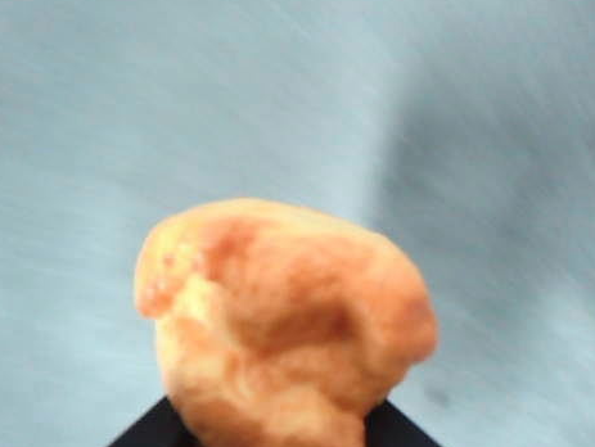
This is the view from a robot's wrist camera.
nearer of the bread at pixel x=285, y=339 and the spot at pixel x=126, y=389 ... the bread at pixel x=285, y=339
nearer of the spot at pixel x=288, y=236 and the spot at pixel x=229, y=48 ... the spot at pixel x=288, y=236
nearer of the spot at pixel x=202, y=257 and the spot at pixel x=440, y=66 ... the spot at pixel x=202, y=257
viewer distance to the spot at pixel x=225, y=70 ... 9 inches
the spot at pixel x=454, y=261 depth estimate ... 8 inches
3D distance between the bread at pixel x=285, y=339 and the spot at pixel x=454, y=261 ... 5 inches
